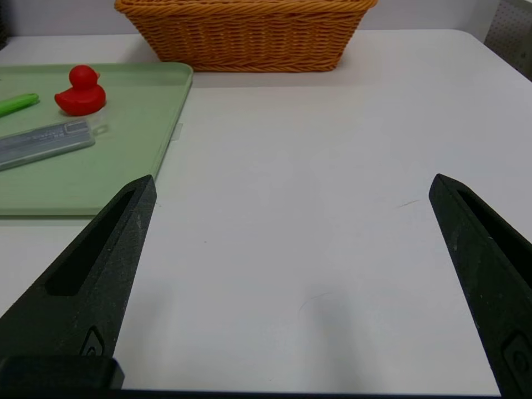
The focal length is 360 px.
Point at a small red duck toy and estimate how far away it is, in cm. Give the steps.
Pixel: (81, 100)
Edge pixels: (70, 115), (96, 73)
Size in pixels = sqrt((96 - 70)**2 + (115 - 73)**2) = 49 px
True size ~ 5.1 cm
Depth = focal length * true size / size in pixels = 360 * 5.1 / 49 = 37.5 cm
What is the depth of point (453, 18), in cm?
55.2
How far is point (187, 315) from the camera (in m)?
0.206
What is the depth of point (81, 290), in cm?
7.4
